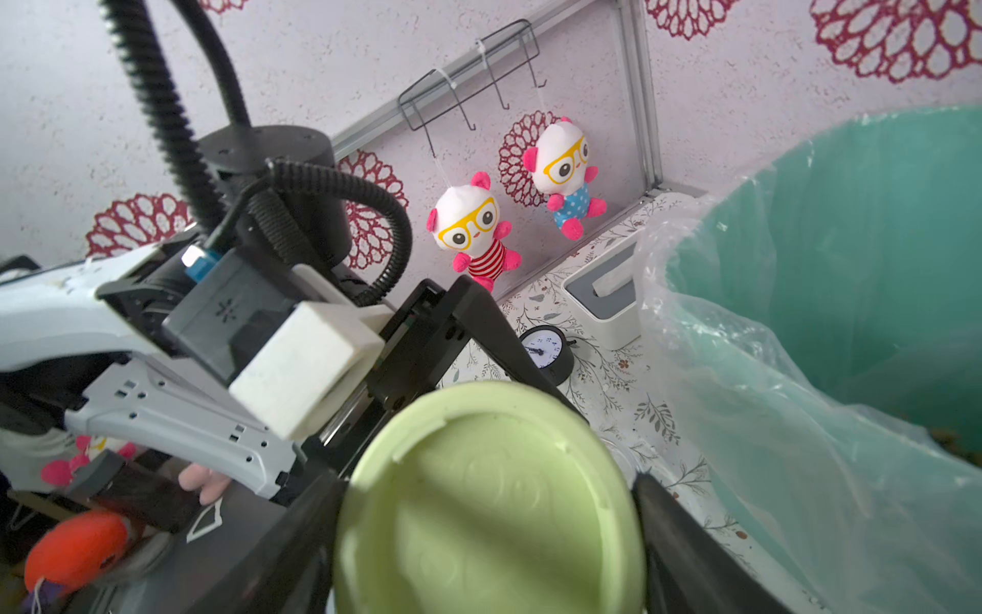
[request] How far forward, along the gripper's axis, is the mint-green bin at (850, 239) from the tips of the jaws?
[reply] The mint-green bin at (850, 239) is 18.8 centimetres ahead.
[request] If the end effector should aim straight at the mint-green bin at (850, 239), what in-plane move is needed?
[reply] It needs 27.0 centimetres right and 1.1 centimetres up.
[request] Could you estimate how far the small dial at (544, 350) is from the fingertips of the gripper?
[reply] That's about 43.1 centimetres.
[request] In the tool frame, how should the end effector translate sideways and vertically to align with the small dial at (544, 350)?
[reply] The gripper should go 8.3 centimetres right and 20.5 centimetres down.
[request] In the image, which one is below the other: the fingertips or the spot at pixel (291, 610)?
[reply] In the image, the spot at pixel (291, 610) is below the fingertips.
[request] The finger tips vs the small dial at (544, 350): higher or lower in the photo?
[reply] In the photo, the finger tips appear lower than the small dial at (544, 350).
